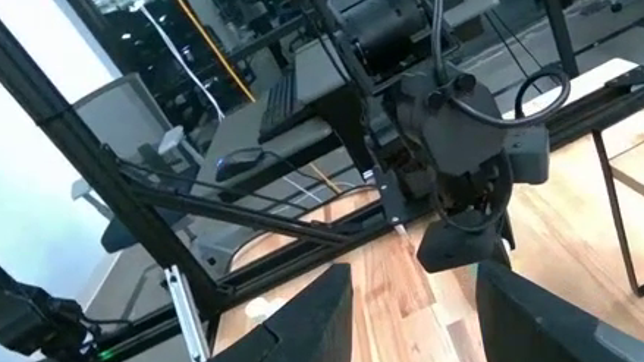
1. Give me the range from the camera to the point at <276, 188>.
About 1098 mm.
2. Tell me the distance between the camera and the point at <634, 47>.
About 2544 mm.
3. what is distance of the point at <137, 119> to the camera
About 2920 mm.
